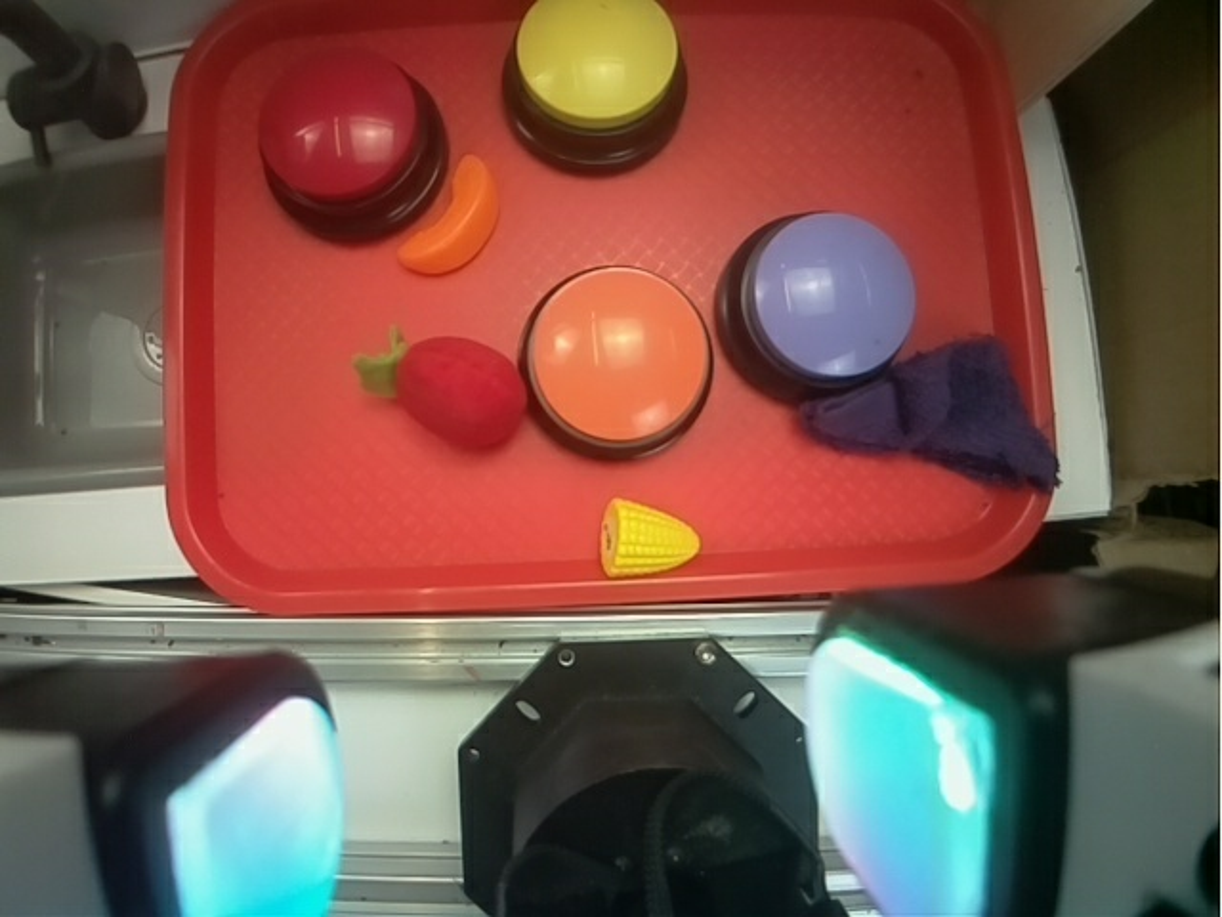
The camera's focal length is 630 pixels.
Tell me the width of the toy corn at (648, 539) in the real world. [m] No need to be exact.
0.03 meters.
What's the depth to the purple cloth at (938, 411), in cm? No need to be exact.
27 centimeters.
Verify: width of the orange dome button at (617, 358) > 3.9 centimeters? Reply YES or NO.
YES.
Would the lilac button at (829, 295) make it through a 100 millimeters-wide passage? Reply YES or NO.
YES.
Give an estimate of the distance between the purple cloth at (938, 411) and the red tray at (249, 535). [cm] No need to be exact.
31 centimeters.
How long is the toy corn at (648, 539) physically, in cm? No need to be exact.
4 centimeters.
